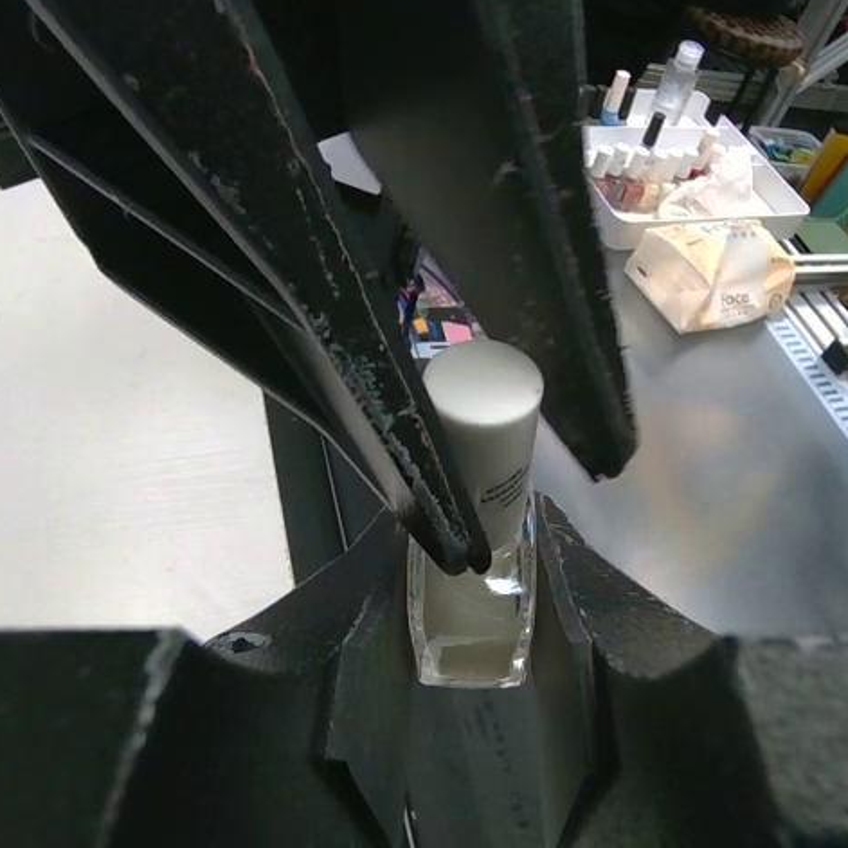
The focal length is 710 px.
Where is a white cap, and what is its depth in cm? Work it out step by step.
Location: (485, 387)
Edges: (454, 454), (536, 422)
Apparent size = sqrt((536 - 454)^2 + (454 - 422)^2) = 88 px
Physical size ≈ 1.1 cm
Distance = focal length * physical size / apparent size = 710 * 1.1 / 88 = 8.9 cm
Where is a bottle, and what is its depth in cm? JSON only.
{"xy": [681, 74], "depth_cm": 82.1}
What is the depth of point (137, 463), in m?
0.468
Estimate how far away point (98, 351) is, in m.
0.515
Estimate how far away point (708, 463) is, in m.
0.585
